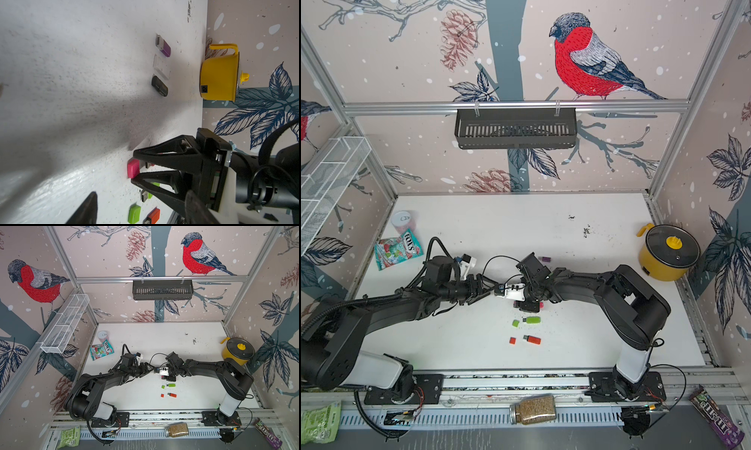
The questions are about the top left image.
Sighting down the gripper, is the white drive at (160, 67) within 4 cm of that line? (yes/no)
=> no
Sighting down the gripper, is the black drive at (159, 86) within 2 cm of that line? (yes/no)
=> no
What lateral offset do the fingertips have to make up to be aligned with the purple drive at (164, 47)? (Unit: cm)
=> right 4.1 cm
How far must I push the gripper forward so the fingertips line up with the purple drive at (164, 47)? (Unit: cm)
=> roughly 20.3 cm
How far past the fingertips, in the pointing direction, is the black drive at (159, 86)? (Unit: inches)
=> roughly 6.5 in
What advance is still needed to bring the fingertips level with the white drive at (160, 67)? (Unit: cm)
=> roughly 17.6 cm
